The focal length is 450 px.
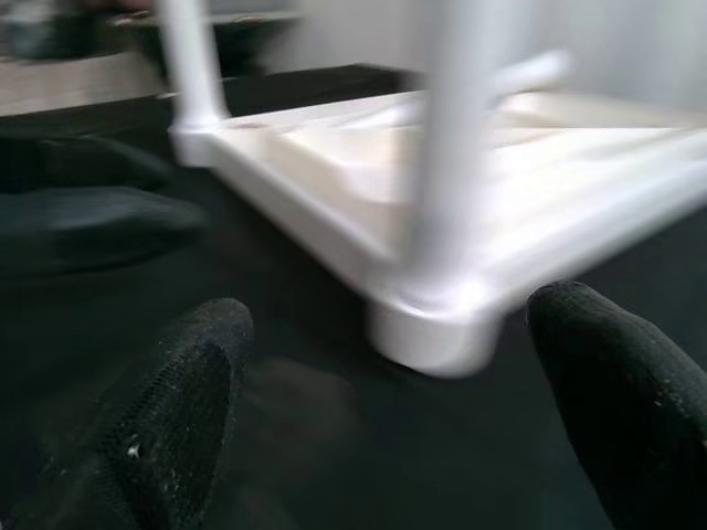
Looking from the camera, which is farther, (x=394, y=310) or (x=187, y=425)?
(x=394, y=310)

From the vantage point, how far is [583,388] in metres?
0.079

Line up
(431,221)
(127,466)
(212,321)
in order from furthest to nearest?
(431,221)
(212,321)
(127,466)

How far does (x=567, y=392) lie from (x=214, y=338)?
0.219ft

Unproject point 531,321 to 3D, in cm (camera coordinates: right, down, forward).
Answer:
(4.0, 1.4, 9.9)

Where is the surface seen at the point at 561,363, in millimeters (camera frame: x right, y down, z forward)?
(40, 20, 87)

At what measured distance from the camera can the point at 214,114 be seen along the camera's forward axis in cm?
44.7

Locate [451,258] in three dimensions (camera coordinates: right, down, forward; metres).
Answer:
(0.042, 0.000, 0.195)

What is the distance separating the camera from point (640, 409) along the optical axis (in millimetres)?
66

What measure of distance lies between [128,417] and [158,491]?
0.040 ft

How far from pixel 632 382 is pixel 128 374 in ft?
0.250

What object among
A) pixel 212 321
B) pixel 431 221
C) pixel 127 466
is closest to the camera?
pixel 127 466

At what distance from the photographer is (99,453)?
0.058 metres

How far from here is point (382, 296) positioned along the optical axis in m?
0.215

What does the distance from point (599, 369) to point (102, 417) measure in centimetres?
7.7

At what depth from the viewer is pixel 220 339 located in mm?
82

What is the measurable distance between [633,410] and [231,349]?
0.224 ft

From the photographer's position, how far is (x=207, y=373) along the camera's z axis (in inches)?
3.00

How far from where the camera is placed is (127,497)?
0.059 m

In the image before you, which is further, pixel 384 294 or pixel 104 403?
pixel 384 294

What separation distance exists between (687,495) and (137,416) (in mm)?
75

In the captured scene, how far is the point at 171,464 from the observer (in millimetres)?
66

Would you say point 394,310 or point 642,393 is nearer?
point 642,393
